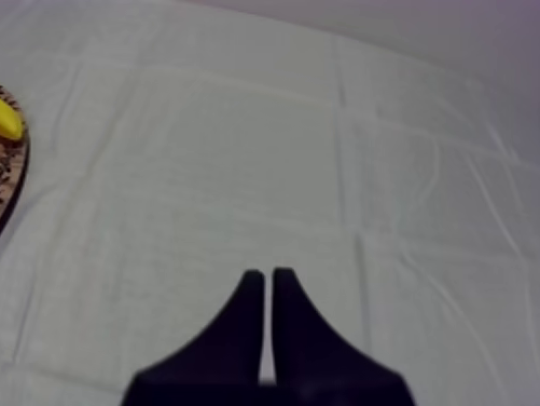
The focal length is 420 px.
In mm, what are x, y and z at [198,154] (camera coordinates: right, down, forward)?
(-65, -44, 379)

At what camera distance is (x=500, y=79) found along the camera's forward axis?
0.62m

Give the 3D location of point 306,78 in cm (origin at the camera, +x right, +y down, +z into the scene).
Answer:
(4.4, -15.3, 49.9)

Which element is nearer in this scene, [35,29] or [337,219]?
[337,219]

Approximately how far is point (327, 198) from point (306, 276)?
88 millimetres

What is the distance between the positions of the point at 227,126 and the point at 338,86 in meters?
0.17

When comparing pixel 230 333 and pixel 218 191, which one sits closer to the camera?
pixel 230 333

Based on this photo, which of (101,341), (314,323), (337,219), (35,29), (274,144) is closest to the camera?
(314,323)

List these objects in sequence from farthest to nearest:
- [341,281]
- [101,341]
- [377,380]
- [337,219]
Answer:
[337,219] → [341,281] → [101,341] → [377,380]

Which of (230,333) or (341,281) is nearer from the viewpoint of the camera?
(230,333)

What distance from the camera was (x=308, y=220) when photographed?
353 mm

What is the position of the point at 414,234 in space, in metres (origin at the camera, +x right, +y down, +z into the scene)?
(0.131, 0.029, 0.366)

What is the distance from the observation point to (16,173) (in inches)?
12.26

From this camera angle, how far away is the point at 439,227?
0.38m

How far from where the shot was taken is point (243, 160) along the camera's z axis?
384 millimetres

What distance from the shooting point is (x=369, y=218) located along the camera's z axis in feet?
1.21

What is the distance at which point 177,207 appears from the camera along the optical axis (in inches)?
13.16

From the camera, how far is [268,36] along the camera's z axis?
1.808 feet

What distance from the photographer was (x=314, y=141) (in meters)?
0.42

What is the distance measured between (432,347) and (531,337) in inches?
4.52

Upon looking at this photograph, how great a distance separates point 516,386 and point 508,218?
201mm

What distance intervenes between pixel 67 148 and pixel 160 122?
0.313 feet

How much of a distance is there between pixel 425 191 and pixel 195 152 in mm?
231
